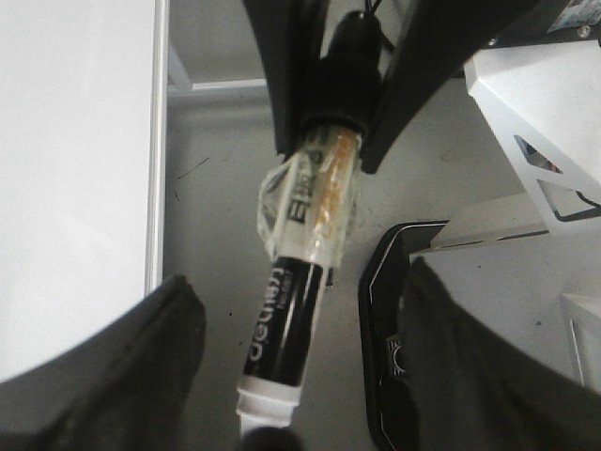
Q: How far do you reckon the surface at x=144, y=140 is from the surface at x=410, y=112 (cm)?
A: approx. 35.4 cm
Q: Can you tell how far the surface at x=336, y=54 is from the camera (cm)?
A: approx. 11.6 cm
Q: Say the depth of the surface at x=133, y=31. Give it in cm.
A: approx. 43.5 cm
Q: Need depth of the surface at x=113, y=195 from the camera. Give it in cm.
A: approx. 38.3 cm
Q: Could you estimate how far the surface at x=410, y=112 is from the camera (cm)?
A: approx. 11.5 cm
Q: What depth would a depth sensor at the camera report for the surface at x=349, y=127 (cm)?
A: approx. 12.2 cm
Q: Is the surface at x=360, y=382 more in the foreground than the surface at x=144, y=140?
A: nope
